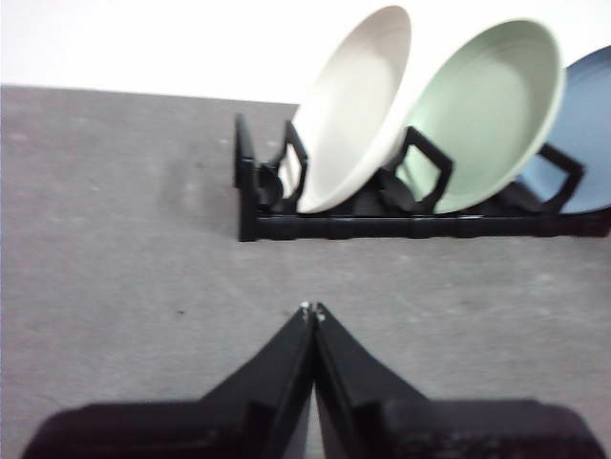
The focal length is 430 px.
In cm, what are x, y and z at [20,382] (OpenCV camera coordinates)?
(-16.1, 8.4, 23.9)

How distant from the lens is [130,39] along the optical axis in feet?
2.151

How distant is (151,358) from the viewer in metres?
0.264

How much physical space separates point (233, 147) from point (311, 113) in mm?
127

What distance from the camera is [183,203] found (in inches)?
16.57

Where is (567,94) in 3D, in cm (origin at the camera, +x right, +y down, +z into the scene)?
(30.2, -16.1, 51.6)

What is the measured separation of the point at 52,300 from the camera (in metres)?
0.292

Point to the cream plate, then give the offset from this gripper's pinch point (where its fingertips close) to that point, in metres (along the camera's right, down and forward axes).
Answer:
(355,106), offset (0.042, -0.146, 0.286)

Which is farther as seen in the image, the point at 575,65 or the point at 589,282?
the point at 575,65

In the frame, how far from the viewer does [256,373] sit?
0.089m

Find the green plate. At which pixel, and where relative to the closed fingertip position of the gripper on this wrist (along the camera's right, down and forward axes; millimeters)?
(487, 106), offset (176, -151, 306)

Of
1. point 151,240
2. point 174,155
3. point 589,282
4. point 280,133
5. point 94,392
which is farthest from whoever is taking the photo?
point 280,133

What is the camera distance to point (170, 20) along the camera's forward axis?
25.64 inches

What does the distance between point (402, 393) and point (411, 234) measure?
1.145 ft

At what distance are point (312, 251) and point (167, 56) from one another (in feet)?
1.548

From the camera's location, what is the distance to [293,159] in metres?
0.479

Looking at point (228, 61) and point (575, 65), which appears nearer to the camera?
point (575, 65)

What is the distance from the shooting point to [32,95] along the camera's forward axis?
623mm

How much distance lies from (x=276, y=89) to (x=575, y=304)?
556 millimetres
